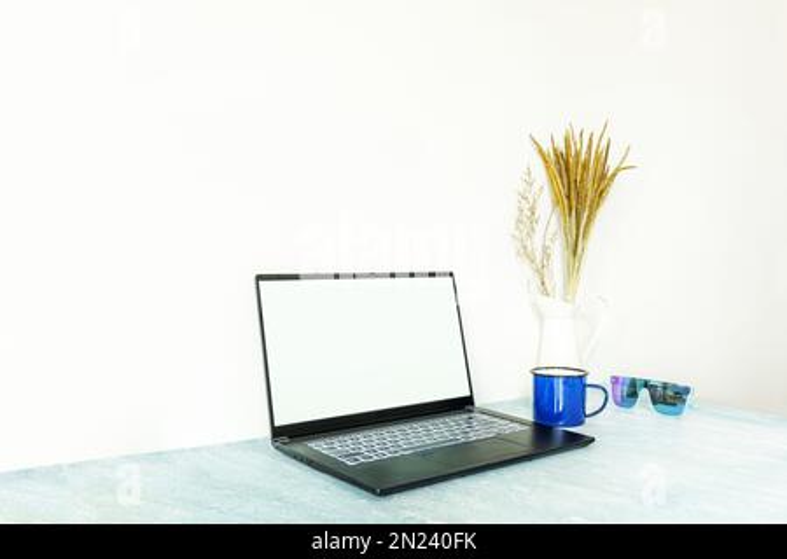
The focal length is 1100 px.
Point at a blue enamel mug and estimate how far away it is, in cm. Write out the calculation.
Position in the image: (564, 395)
Opposite edges: (534, 388), (605, 406)
Size in the image = sqrt((605 - 534)^2 + (406 - 388)^2) = 73 px
Physical size ≈ 11.4 cm
Distance = focal length * physical size / size in the image = 1100 * 11.4 / 73 = 171.8 cm
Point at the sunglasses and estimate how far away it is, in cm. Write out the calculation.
Position in the image: (656, 390)
Opposite edges: (612, 388), (686, 399)
Size in the image = sqrt((686 - 612)^2 + (399 - 388)^2) = 75 px
Physical size ≈ 12.4 cm
Distance = focal length * physical size / size in the image = 1100 * 12.4 / 75 = 181.9 cm
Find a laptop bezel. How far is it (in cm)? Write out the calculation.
Position in the image: (362, 416)
Opposite edges: (263, 365), (469, 369)
Size in the image = sqrt((469 - 263)^2 + (369 - 365)^2) = 206 px
Physical size ≈ 30.2 cm
Distance = focal length * physical size / size in the image = 1100 * 30.2 / 206 = 161.3 cm
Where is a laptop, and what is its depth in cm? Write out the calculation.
Position in the image: (382, 381)
Opposite edges: (259, 308), (574, 448)
Size in the image = sqrt((574 - 259)^2 + (448 - 308)^2) = 345 px
Physical size ≈ 52.1 cm
Distance = focal length * physical size / size in the image = 1100 * 52.1 / 345 = 166.1 cm
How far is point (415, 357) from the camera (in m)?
1.761
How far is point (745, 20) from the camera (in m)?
2.369
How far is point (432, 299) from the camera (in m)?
1.808
